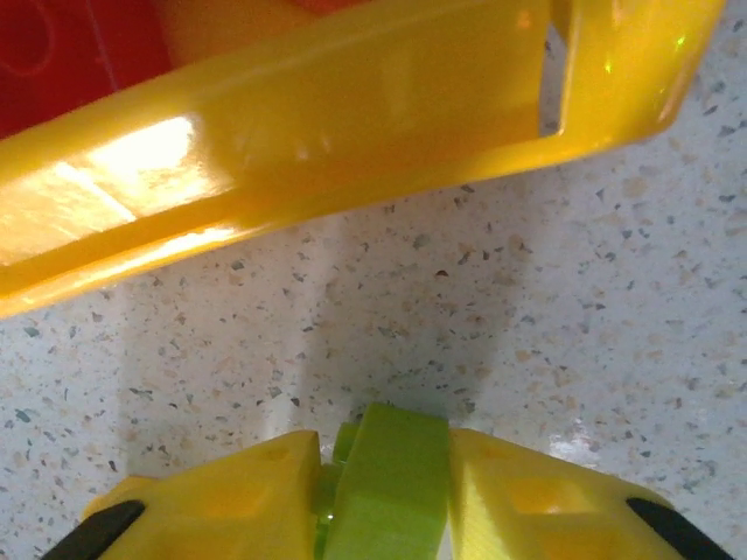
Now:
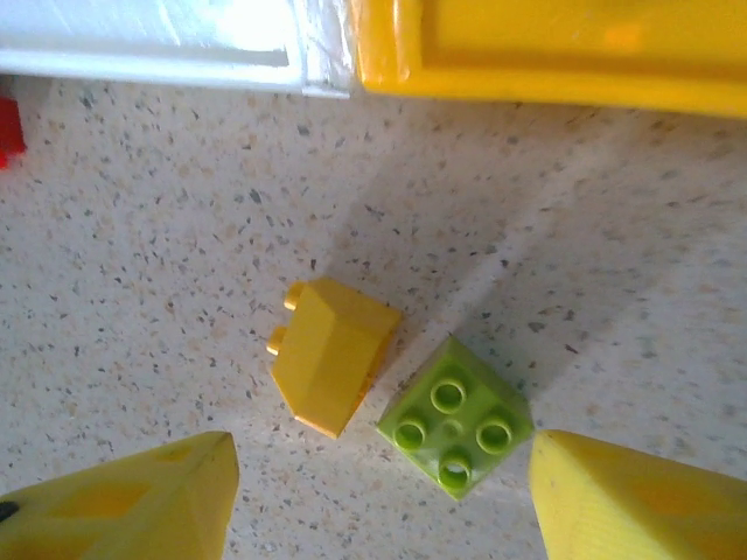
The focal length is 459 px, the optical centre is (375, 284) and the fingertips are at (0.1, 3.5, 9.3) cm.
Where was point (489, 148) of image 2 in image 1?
[218, 284]
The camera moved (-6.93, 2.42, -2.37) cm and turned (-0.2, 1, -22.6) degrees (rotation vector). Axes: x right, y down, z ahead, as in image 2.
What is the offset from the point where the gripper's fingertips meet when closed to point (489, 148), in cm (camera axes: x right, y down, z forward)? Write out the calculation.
Same point in image 1: (218, 284)
Lens distortion: small
Without the rotation = (218, 284) rotated by (0.2, -1, 22.6) degrees = (222, 220)
Parallax in x = 222 - 489 = -267 px
Pixels from centre = 222 - 375 = -153 px
Depth = (focal length * move right - pixels from centre * move ahead) / parallax = (459 * (-6.93) - (-153) * (-2.37)) / (-267) = (-3180.87 - 362.61) / (-267) = -3543.48 / (-267) = 13.3 cm
Right of the camera = (x - centre x) * depth / focal length = (489 - 375) * 13.3 / 459 = 3.3 cm
Down from the camera = (y - centre y) * depth / focal length = (148 - 284) * 13.3 / 459 = -3.9 cm
From the fingertips = (right, down, depth) - fingertips = (3.3, -3.9, 13.3) - (0.1, 3.5, 9.3) = (3.2, -7.4, 4.0) cm
Between the fingers? no
